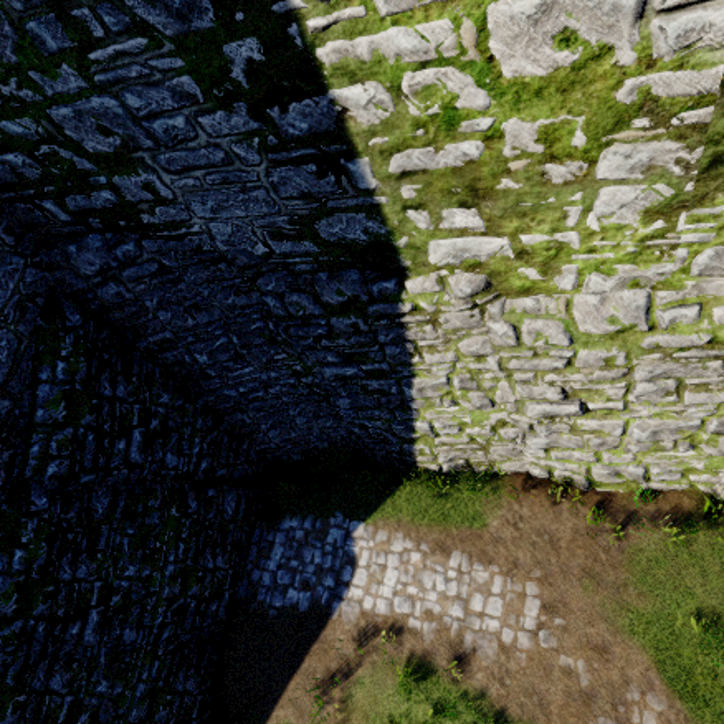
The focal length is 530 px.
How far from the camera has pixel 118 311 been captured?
9255 mm

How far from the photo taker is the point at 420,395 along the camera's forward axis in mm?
9647

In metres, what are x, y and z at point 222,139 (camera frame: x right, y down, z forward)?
(-1.57, -2.49, 5.92)

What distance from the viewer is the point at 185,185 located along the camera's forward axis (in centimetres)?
677

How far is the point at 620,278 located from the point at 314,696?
931cm

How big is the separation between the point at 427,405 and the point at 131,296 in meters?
5.59

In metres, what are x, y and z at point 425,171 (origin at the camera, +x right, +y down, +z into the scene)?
(0.68, -2.05, 5.75)

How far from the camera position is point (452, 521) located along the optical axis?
1109 cm

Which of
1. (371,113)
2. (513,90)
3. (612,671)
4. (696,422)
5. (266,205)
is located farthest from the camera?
(612,671)

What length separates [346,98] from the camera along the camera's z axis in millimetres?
5130

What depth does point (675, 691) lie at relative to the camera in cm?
879

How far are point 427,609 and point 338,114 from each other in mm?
9125

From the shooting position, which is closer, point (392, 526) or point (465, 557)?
point (465, 557)

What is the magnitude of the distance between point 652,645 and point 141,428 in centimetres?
982

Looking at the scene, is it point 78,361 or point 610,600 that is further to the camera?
point 610,600

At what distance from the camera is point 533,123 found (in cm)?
498

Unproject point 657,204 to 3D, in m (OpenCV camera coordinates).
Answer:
(3.01, -1.61, 5.54)

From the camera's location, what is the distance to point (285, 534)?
39.9 ft

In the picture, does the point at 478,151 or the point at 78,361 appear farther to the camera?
the point at 78,361

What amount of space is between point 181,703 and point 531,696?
6910 mm

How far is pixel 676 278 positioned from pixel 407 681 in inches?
333

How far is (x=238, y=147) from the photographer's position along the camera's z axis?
236 inches

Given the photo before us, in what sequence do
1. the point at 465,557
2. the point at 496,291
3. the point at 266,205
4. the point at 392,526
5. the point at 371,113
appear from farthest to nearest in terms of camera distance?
the point at 392,526, the point at 465,557, the point at 496,291, the point at 266,205, the point at 371,113
